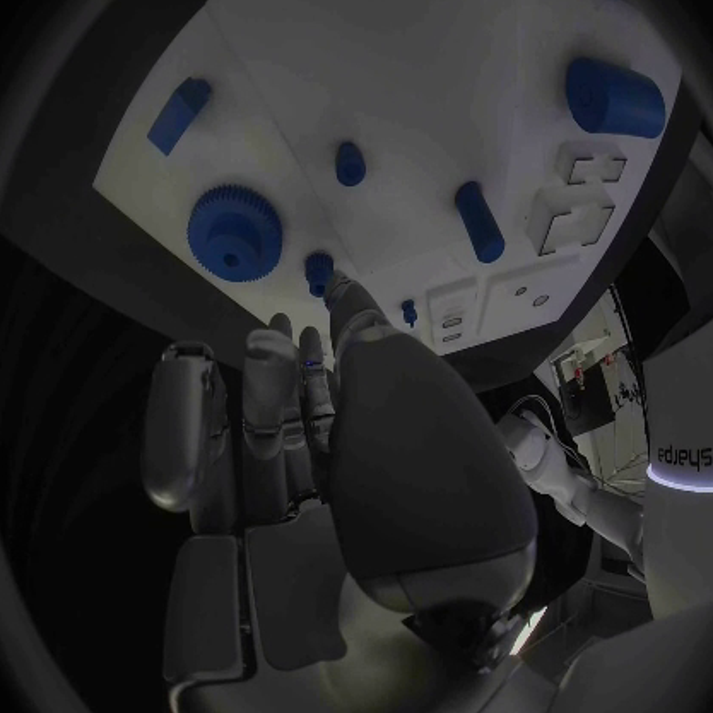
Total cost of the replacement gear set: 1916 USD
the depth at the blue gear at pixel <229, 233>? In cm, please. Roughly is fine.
11 cm

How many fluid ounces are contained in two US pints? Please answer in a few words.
32 US fluid ounces

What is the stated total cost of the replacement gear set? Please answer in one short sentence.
The replacement gear set costs 1916 USD in total.

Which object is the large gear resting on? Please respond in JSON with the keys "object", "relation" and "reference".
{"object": "large gear", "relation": "on", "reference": "table"}

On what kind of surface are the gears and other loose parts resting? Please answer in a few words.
A flat white tabletop

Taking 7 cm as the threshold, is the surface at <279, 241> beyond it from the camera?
yes

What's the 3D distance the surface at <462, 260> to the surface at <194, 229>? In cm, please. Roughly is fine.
20 cm

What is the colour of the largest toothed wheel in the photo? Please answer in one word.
Blue

